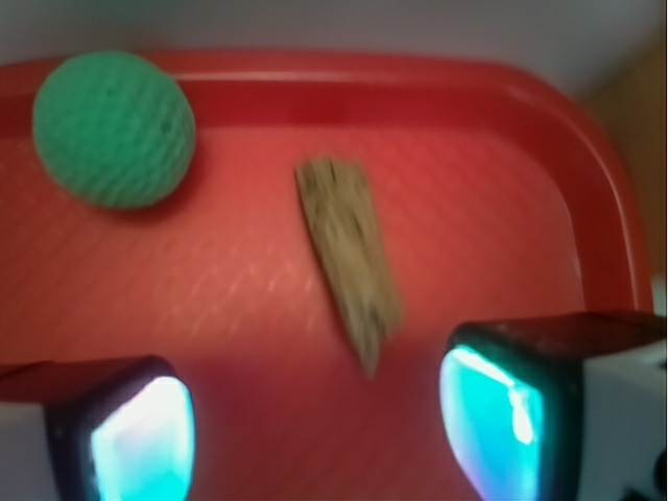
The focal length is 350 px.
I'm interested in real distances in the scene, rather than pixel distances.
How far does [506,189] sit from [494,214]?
1.2 cm

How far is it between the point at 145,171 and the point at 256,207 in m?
0.04

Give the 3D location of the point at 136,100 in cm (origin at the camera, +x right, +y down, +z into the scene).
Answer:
(-5.0, -4.3, 9.2)

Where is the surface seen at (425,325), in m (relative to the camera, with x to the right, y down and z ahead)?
(0.037, 0.024, 0.118)

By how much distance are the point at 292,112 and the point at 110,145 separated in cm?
6.1

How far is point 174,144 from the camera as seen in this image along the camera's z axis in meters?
0.10

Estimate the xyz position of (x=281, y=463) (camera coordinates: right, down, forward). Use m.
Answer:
(-0.011, 0.065, 0.105)

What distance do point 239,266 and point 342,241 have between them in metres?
0.04

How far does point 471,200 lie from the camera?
0.13 meters

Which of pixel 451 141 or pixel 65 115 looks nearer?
pixel 65 115

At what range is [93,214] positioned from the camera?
111 millimetres

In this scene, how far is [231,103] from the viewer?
0.386 ft

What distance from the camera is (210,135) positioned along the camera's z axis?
0.395ft

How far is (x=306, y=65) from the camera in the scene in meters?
0.12

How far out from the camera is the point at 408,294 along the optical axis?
0.389ft

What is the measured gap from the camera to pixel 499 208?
0.423ft

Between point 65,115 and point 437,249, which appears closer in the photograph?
point 65,115

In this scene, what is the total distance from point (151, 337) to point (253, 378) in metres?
0.03

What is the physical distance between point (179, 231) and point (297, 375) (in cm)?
6.1

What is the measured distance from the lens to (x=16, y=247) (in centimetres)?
10.6
